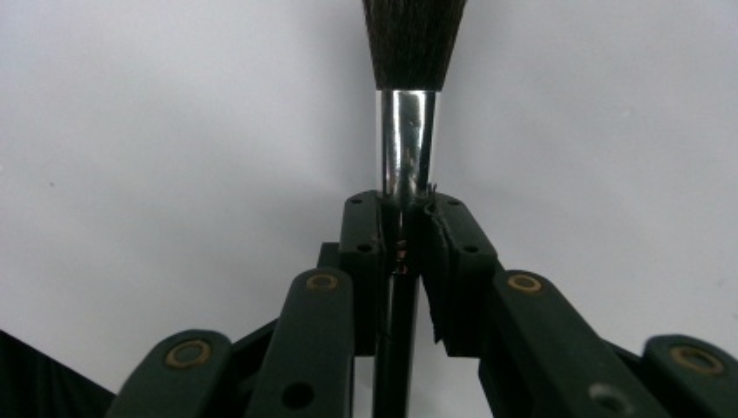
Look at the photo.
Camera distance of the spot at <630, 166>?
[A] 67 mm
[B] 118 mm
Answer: B
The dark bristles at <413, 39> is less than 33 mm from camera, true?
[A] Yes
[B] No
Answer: B
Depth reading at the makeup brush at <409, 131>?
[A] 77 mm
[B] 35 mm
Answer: A
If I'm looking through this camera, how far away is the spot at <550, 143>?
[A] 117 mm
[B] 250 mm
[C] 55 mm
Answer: A
